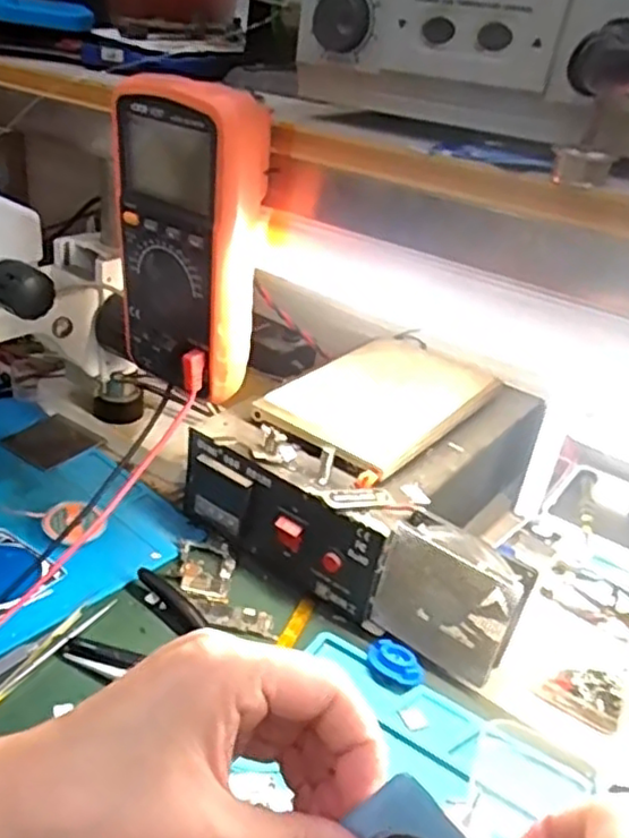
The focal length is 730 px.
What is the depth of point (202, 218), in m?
0.41
